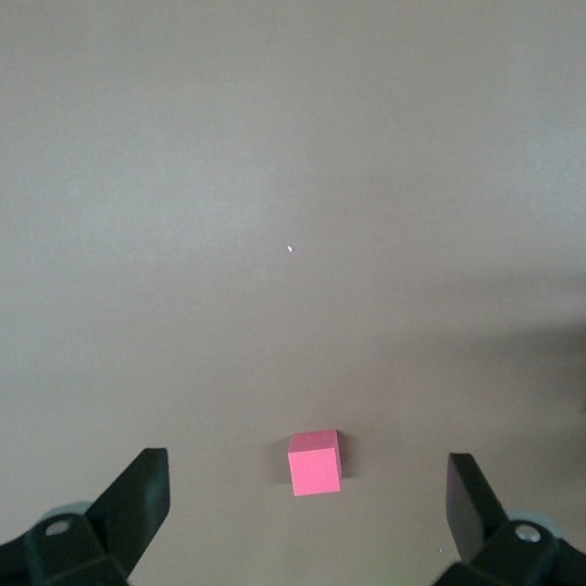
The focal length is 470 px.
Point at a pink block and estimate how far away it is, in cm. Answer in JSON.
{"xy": [314, 451], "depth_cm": 59.9}
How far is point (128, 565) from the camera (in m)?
0.12
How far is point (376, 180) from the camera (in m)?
0.61
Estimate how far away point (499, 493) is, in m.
0.67
